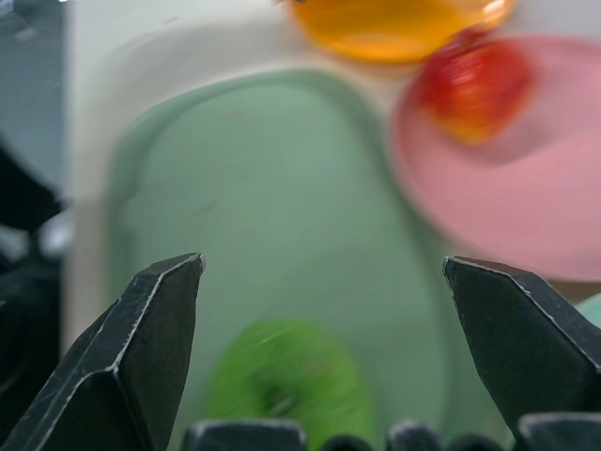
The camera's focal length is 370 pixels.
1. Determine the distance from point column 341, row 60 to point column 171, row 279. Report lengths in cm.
29.3 centimeters
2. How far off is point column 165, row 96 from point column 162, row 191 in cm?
10.6 centimeters
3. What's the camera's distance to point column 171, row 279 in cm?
7.8 centimeters
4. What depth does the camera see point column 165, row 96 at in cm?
32.1 centimeters
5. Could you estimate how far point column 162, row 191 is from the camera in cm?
26.5 centimeters
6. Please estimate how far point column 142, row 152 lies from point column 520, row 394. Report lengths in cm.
28.3 centimeters
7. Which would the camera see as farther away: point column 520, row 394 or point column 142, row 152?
point column 142, row 152
